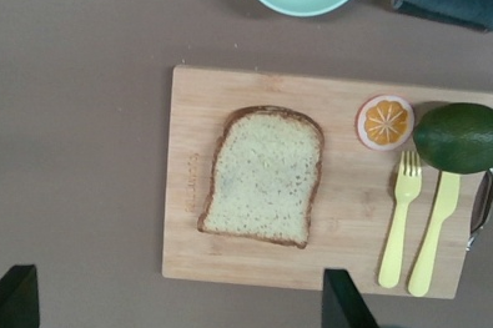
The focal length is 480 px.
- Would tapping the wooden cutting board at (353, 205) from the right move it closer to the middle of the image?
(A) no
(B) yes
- (B) yes
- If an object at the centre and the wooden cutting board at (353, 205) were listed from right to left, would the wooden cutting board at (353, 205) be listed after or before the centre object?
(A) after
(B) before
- (B) before
